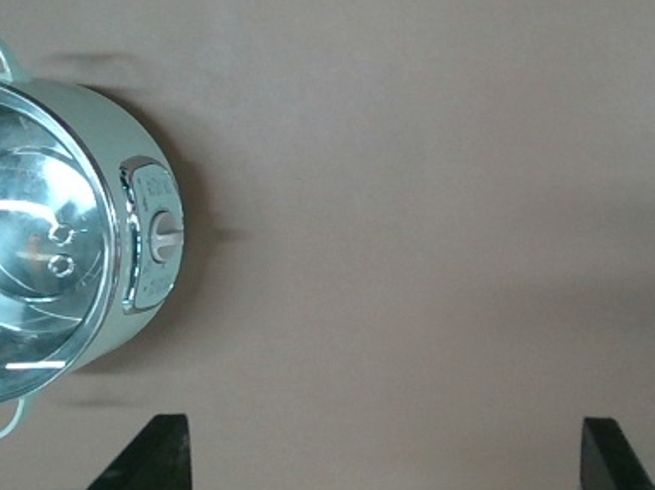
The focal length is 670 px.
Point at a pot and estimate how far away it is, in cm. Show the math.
Location: (28, 204)
Edge pixels: (28, 74), (28, 410)
Span in the image = 410 - 74 = 336 px
Physical span ≈ 25.3 cm
Distance from the camera = focal length * physical span / span in the image = 670 * 25.3 / 336 = 50.4 cm
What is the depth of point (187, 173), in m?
0.601
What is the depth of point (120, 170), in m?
0.490
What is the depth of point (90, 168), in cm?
46.1
